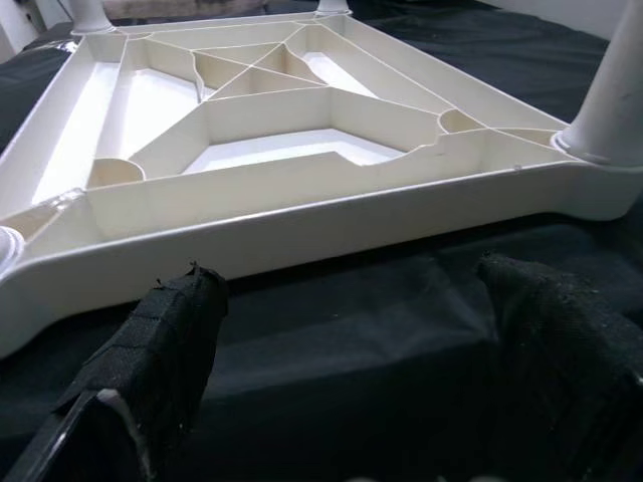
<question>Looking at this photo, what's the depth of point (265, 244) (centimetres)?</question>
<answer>16.5 cm</answer>
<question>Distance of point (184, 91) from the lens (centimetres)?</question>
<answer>36.1 cm</answer>
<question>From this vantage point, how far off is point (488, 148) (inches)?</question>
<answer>8.8 in</answer>
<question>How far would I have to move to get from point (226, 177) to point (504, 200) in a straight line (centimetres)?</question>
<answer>12.9 cm</answer>
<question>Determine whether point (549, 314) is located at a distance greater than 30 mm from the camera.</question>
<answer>yes</answer>
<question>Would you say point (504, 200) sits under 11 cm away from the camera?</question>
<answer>no</answer>
